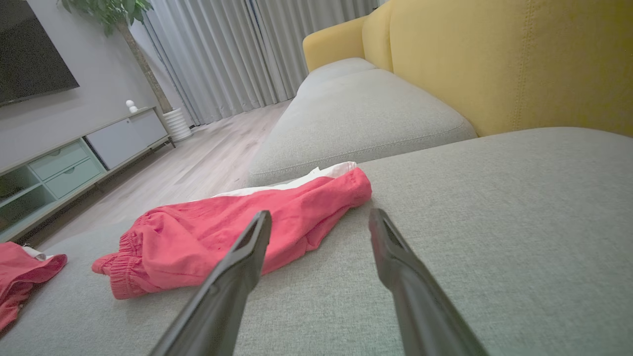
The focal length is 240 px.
Input: From the camera, how far is the low cabinet located at (74, 158) (m)? Use a full sentence.
Output: The camera sees the low cabinet located at (74, 158) at a depth of 1.76 m.
Input: Estimate the camera's range to the spot at (503, 170). (in m) Use a full sentence.
Output: The distance from the camera to the spot at (503, 170) comes out to 0.27 m.
Input: What's the z-distance of the spot at (217, 116) from the camera (m)? Tell me briefly.
Output: The scene depth at the spot at (217, 116) is 3.66 m.
